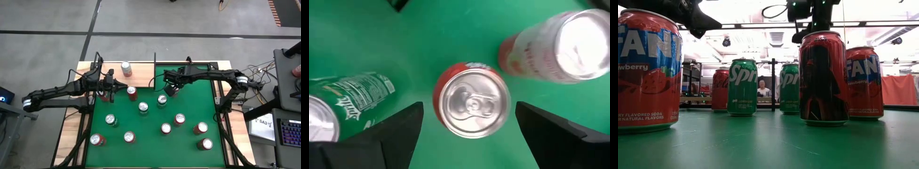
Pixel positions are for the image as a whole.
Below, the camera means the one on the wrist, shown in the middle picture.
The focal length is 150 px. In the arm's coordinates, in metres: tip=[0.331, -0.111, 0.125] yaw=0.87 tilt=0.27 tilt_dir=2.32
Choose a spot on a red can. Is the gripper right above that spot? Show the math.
Red can: at (471, 100)
Going straight down, the gripper lands at: (472, 107)
Error right in the picture ≈ 0.000 m
Error up in the picture ≈ 0.005 m
Picture right, in the arm's axes = (cos(yaw), sin(yaw)) = (cos(0.87), sin(0.87)) = (0.645, 0.764)
Picture up, in the arm's axes = (-sin(yaw), cos(yaw)) = (-0.764, 0.645)
Move = error right · picture right + error up · picture up = 0.000 · (0.645, 0.764) + 0.005 · (-0.764, 0.645) = (-0.004, 0.003) m
Goal = tip + move = (0.331, -0.111) + (-0.004, 0.003) = (0.327, -0.108) m
Distance to move = √((-0.004)² + 0.003²) = 0.005 m
Lined up (within 0.02 m)? 0.005 < 0.02, so yes
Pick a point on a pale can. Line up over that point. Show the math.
Pale can: at (558, 49)
Going straight down, the gripper lands at: (472, 107)
Error right in the picture ≈ 0.068 m
Error up in the picture ≈ 0.045 m
Picture right, in the arm's axes = (cos(yaw), sin(yaw)) = (cos(0.87), sin(0.87)) = (0.645, 0.764)
Picture up, in the arm's axes = (-sin(yaw), cos(yaw)) = (-0.764, 0.645)
Move = error right · picture right + error up · picture up = 0.068 · (0.645, 0.764) + 0.045 · (-0.764, 0.645) = (0.009, 0.081) m
Goal = tip + move = (0.331, -0.111) + (0.009, 0.081) = (0.340, -0.030) m
Distance to move = √(0.009² + 0.081²) = 0.081 m
Lined up already (within 0.02 m)? 0.081 ≥ 0.02, so no
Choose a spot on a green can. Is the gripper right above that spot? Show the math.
Green can: at (348, 98)
Going straight down, the gripper lands at: (472, 107)
Error right in the picture ≈ -0.096 m
Error up in the picture ≈ 0.005 m
Picture right, in the arm's axes = (cos(yaw), sin(yaw)) = (cos(0.87), sin(0.87)) = (0.645, 0.764)
Picture up, in the arm's axes = (-sin(yaw), cos(yaw)) = (-0.764, 0.645)
Move = error right · picture right + error up · picture up = -0.096 · (0.645, 0.764) + 0.005 · (-0.764, 0.645) = (-0.066, -0.070) m
Goal = tip + move = (0.331, -0.111) + (-0.066, -0.070) = (0.265, -0.181) m
Distance to move = √((-0.066)² + (-0.070)²) = 0.096 m
Lined up (within 0.02 m)? 0.096 ≥ 0.02, so no
